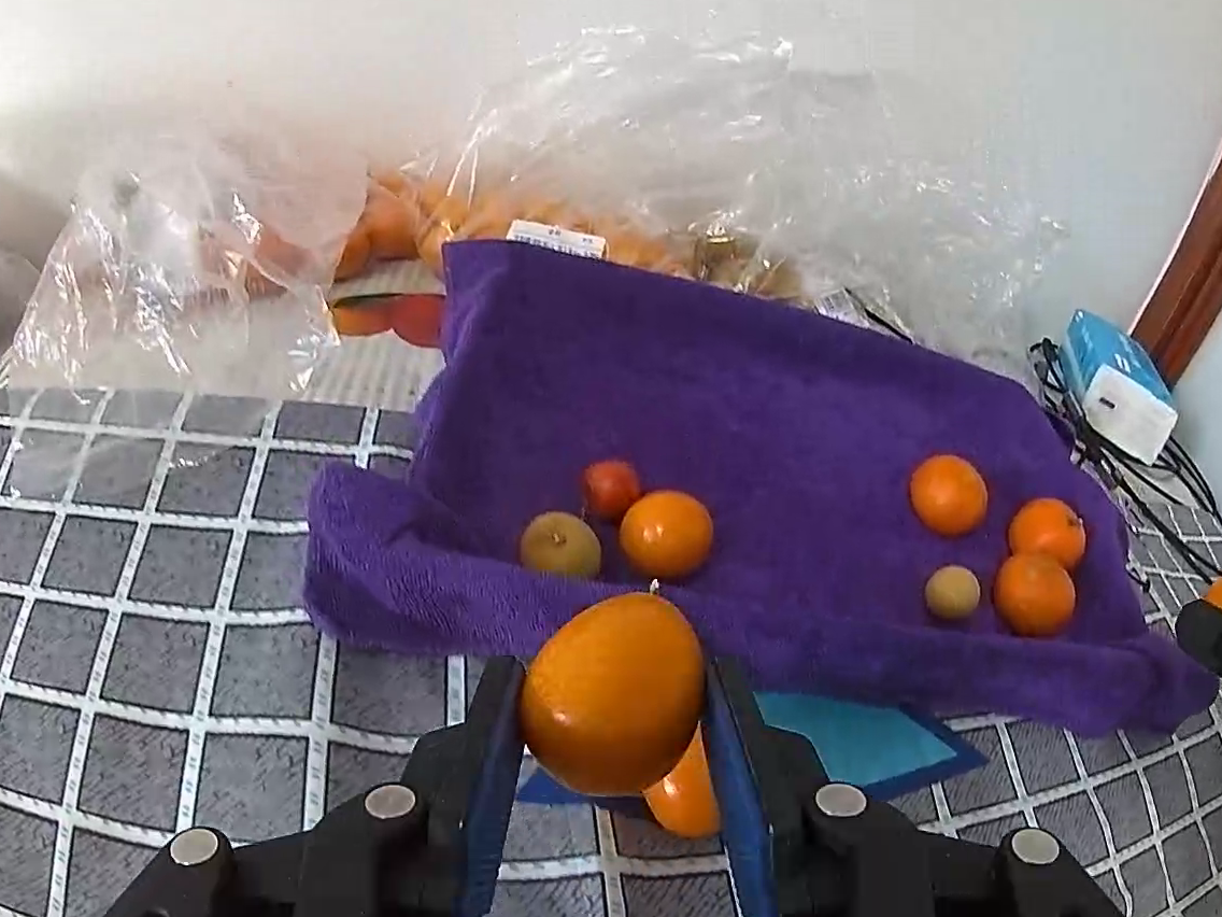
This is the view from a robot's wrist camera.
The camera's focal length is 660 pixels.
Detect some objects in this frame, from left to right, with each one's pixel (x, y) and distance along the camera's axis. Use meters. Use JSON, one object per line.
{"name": "small brown fruit", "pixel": [560, 542], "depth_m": 0.213}
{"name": "small red fruit", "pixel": [610, 489], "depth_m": 0.241}
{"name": "clear plastic bag", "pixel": [737, 165], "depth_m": 0.387}
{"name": "purple towel", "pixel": [800, 434], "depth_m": 0.321}
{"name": "small brown fruit", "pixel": [953, 592], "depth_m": 0.245}
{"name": "blue and white box", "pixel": [1120, 391], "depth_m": 0.405}

